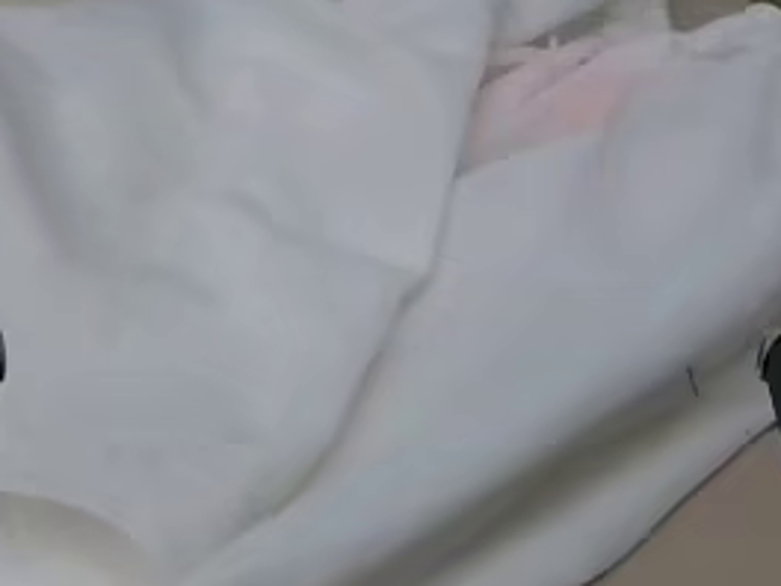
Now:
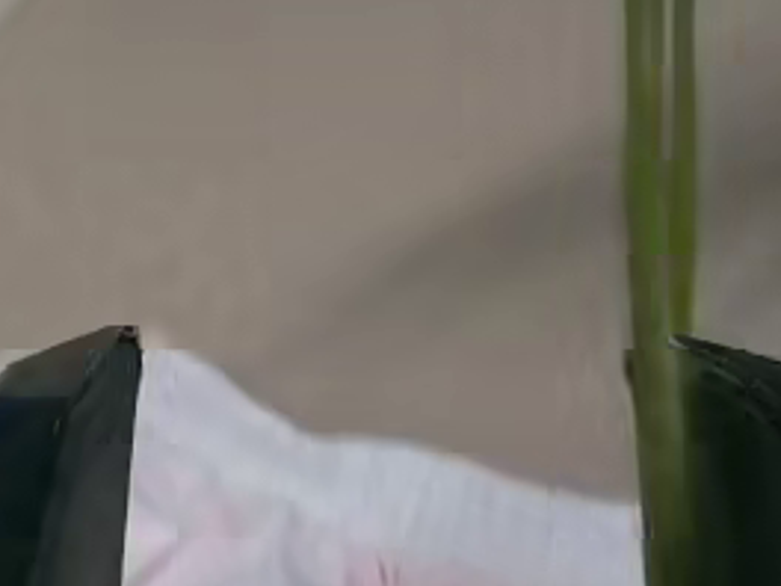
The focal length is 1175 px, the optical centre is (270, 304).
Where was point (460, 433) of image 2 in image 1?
out of view
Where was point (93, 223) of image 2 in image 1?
out of view
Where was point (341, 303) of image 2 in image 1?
hidden
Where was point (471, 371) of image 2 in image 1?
out of view
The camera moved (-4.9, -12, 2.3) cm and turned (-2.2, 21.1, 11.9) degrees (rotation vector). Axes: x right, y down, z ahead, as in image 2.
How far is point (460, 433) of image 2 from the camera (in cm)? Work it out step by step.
In image 1: out of view, so can't triangulate
Depth by eye ≈ 37.8 cm
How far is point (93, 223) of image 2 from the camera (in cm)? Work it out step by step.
In image 1: out of view, so can't triangulate
Depth by eye ≈ 45.0 cm
